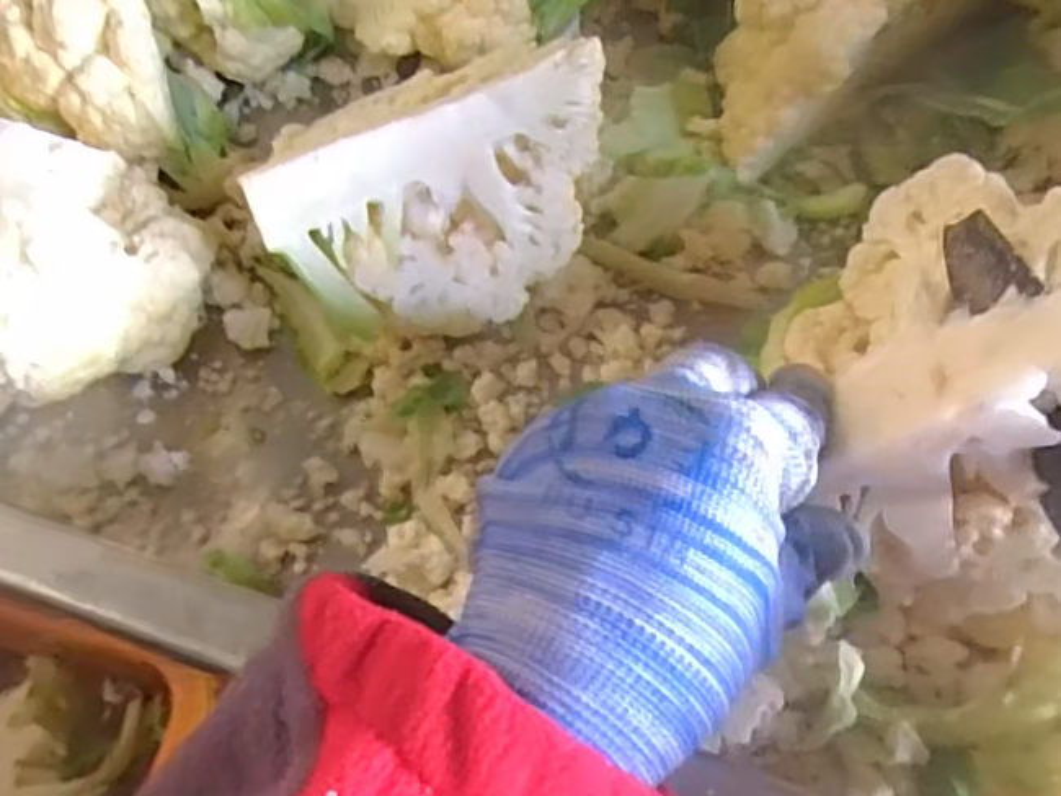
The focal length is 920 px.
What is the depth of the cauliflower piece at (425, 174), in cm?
31.3
